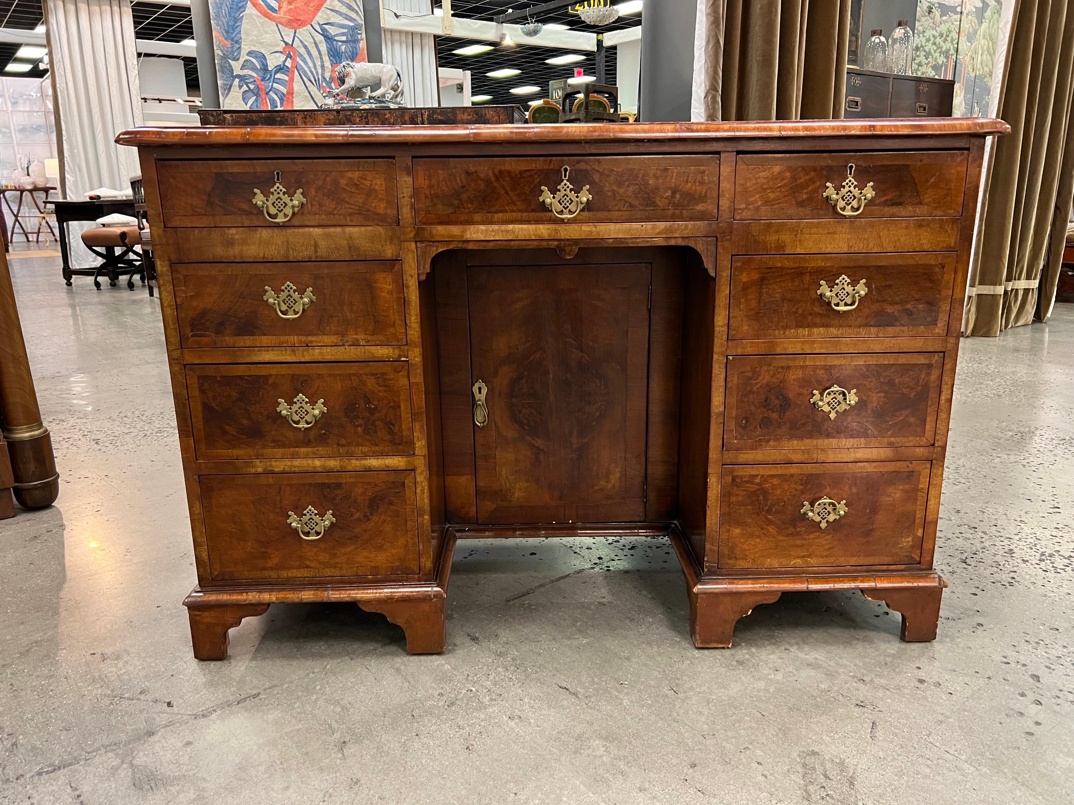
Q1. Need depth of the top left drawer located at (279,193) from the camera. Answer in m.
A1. around 1.36 meters

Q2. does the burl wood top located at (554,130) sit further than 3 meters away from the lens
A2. no

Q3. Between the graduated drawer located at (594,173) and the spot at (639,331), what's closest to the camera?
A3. the graduated drawer located at (594,173)

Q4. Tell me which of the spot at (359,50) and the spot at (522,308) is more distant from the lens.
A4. the spot at (359,50)

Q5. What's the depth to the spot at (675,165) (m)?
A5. around 1.37 meters

